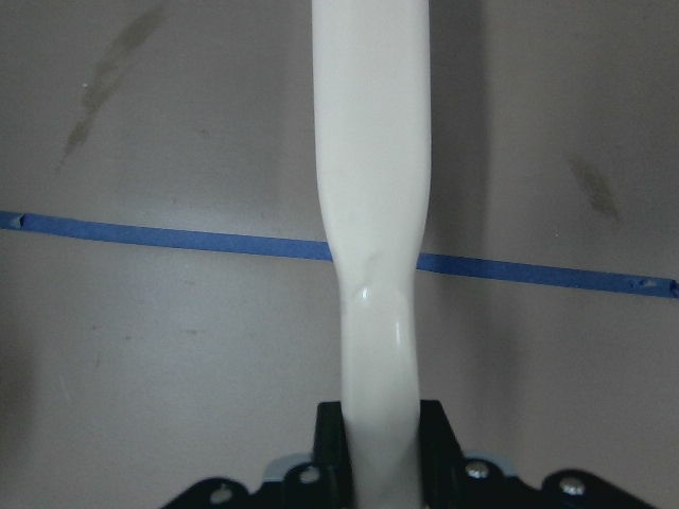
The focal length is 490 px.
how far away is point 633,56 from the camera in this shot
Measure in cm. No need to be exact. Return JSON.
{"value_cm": 25}
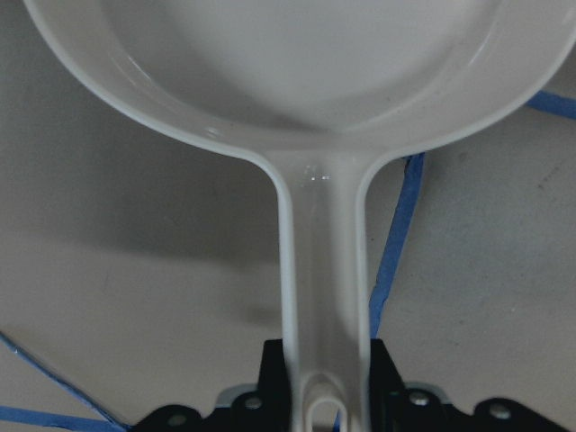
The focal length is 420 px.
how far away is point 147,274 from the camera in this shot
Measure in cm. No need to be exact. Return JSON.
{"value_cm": 23}
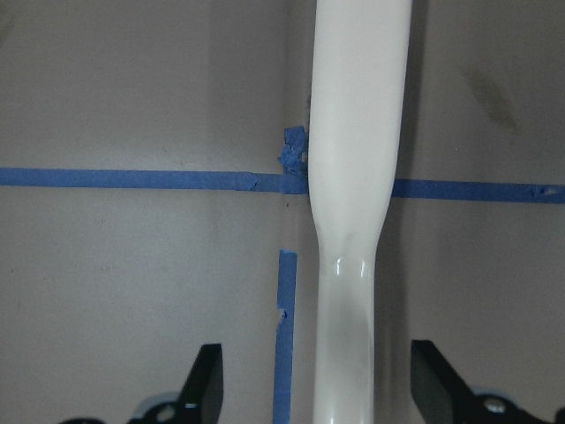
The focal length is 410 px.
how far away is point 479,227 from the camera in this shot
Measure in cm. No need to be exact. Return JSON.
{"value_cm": 22}
